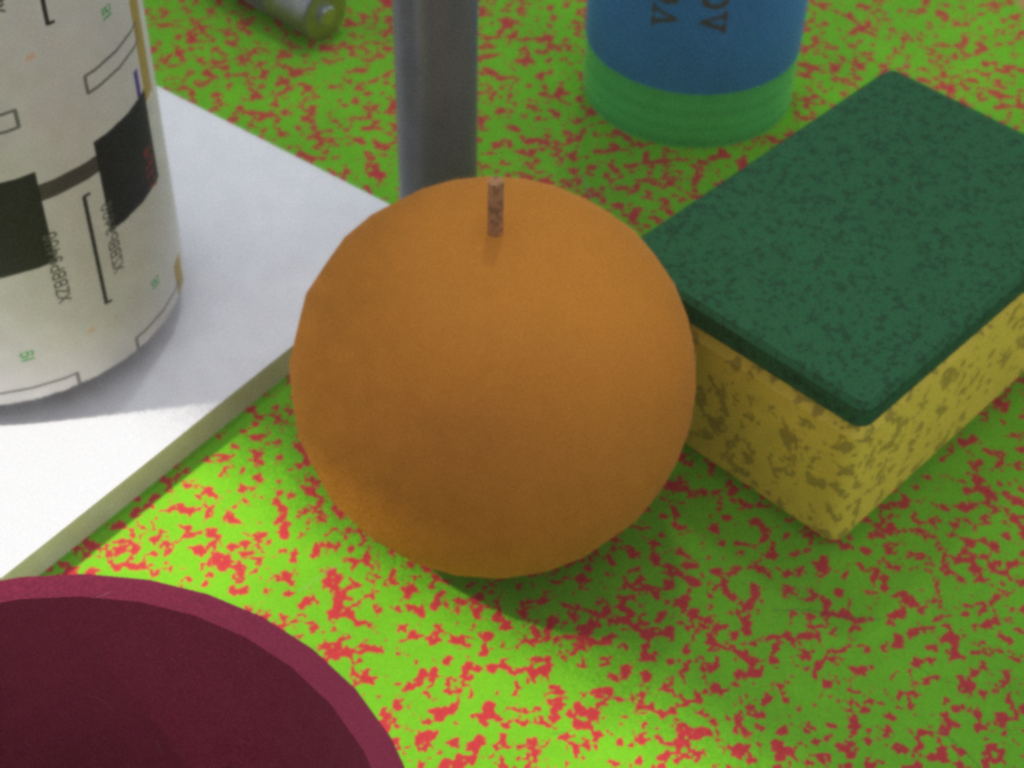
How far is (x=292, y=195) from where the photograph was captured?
13.96 inches

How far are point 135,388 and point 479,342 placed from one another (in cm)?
9.4

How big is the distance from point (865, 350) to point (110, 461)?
0.137 meters

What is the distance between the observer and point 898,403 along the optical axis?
0.921 feet

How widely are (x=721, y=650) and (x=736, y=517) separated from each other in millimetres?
30

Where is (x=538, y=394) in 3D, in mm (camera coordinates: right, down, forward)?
(4, 2, 247)

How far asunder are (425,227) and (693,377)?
0.051 m

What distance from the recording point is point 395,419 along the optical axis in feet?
0.819

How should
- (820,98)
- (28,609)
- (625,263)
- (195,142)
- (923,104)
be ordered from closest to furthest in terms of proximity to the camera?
1. (28,609)
2. (625,263)
3. (923,104)
4. (195,142)
5. (820,98)

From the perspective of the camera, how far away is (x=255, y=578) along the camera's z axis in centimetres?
28.8

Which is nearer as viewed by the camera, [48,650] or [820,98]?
[48,650]

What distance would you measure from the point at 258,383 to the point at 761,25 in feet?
0.451

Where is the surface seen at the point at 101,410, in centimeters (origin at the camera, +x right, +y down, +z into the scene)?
(-7.7, 0.5, 30.8)

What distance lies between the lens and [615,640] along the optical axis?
0.919 feet

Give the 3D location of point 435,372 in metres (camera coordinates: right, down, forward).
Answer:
(-0.012, -0.002, 0.247)

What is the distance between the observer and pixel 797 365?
277mm

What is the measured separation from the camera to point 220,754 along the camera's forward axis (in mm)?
182

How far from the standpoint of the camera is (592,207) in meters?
0.271

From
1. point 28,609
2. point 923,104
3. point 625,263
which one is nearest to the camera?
point 28,609

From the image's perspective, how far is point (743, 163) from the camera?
37.6cm

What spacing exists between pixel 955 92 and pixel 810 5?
0.161 feet

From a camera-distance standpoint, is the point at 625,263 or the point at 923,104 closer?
the point at 625,263

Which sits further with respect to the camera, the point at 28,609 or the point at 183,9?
the point at 183,9
